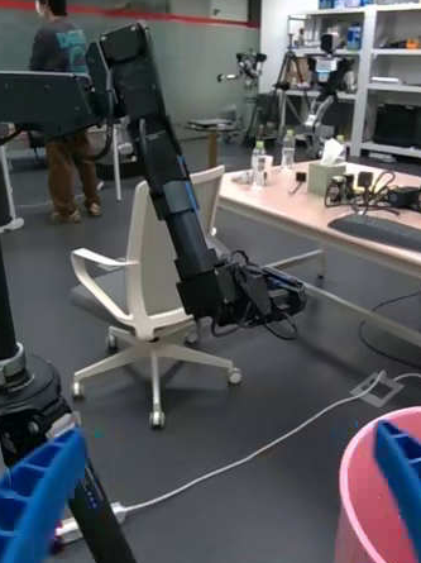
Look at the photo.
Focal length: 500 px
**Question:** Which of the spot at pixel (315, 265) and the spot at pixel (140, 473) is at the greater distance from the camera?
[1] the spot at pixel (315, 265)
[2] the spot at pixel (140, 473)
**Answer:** 1

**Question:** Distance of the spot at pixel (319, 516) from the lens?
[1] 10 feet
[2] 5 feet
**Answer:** 2

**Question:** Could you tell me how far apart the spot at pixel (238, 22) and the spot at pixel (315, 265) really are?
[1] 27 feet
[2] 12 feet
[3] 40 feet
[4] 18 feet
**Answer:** 4

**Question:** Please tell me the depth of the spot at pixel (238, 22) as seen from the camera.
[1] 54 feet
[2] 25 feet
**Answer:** 2

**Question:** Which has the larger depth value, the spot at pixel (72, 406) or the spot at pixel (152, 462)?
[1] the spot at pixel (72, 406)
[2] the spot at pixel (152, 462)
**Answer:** 1

